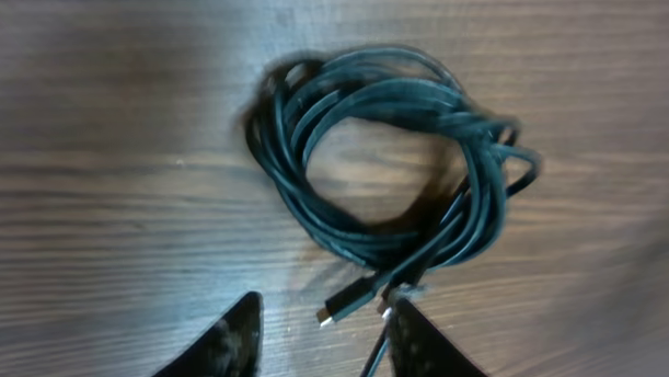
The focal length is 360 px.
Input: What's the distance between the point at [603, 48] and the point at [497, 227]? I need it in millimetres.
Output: 135
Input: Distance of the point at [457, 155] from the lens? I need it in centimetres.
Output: 19.6
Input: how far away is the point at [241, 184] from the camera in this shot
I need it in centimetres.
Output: 16.1
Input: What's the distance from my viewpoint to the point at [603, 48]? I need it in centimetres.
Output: 20.8
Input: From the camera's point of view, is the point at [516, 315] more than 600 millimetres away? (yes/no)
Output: No.
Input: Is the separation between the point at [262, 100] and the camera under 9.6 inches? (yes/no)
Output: Yes.
